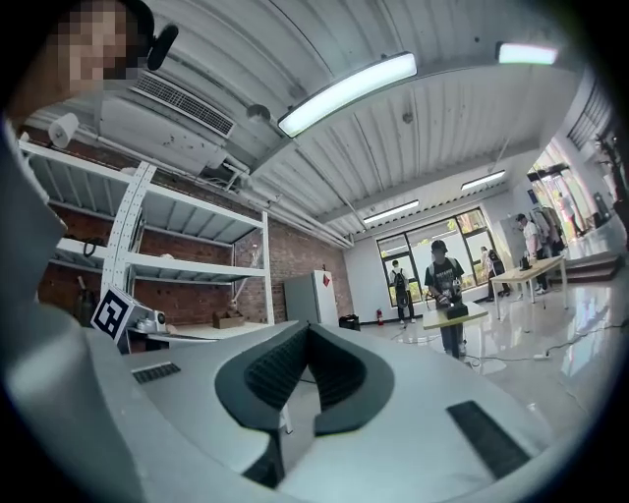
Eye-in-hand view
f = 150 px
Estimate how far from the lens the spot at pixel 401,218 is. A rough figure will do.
157 inches

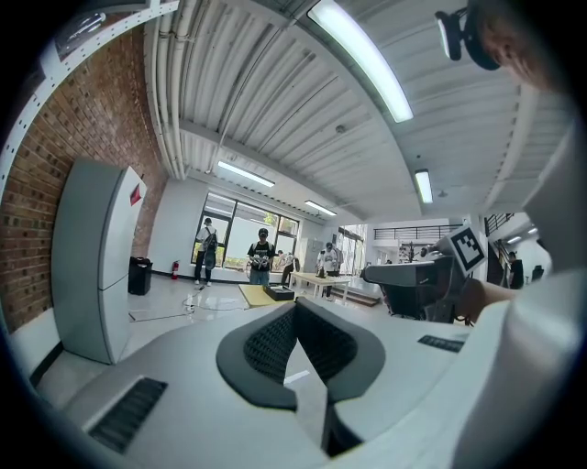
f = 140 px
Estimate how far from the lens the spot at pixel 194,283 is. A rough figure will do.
103 inches

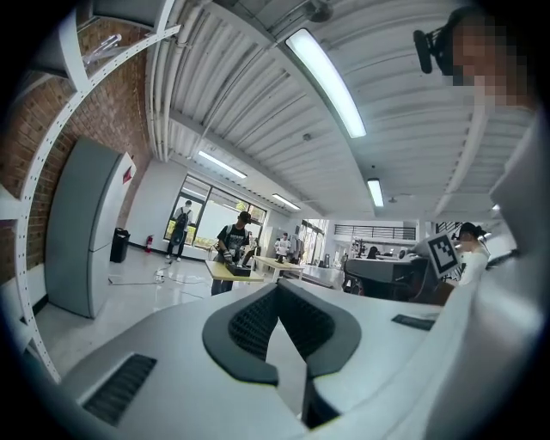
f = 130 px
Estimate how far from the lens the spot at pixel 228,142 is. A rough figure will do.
93 inches

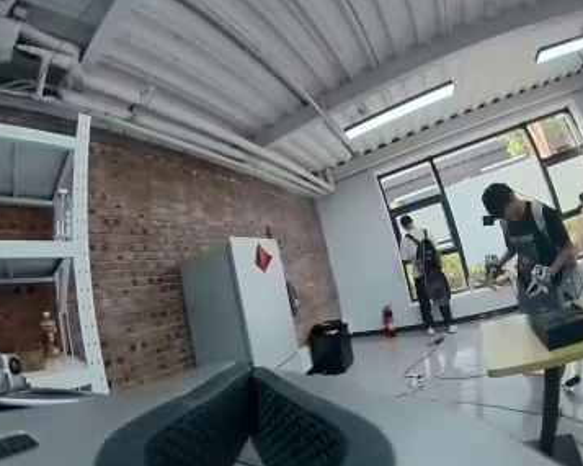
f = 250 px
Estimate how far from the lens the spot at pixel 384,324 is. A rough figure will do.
135 inches

